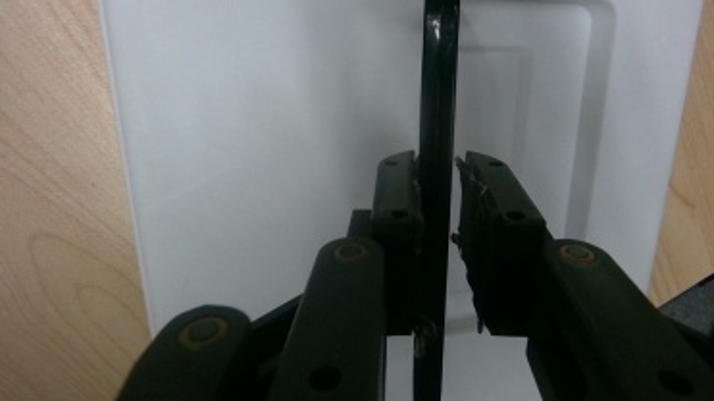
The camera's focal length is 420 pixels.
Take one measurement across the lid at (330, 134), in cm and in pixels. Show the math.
Physical span ≈ 21.3 cm
Opposite edges: (122, 134), (676, 134)
Span in pixels = 676 - 122 = 554 px
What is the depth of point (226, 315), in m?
0.063
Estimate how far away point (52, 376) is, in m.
0.147
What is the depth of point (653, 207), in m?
0.188
